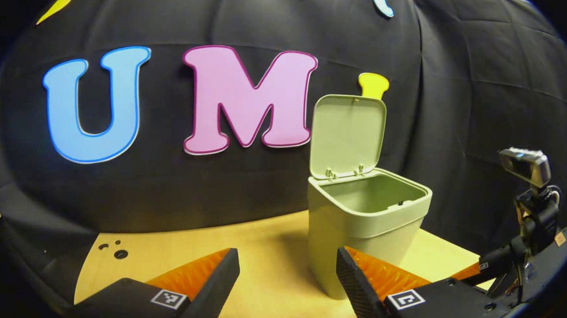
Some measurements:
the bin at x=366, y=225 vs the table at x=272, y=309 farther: the table
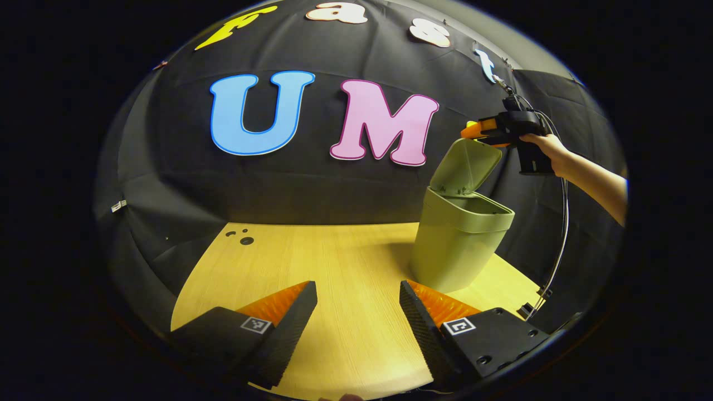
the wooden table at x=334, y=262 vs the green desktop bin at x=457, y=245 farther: the wooden table
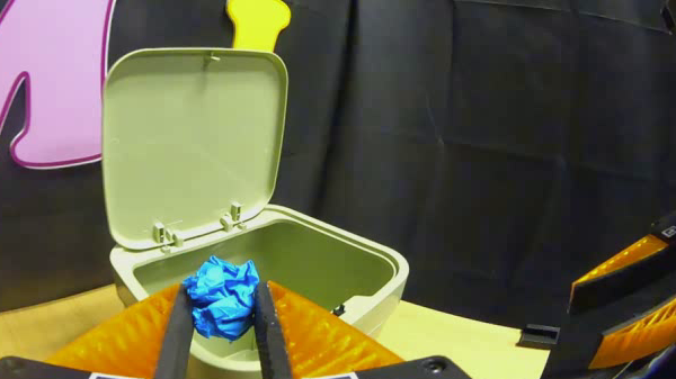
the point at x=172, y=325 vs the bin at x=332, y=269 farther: the bin at x=332, y=269
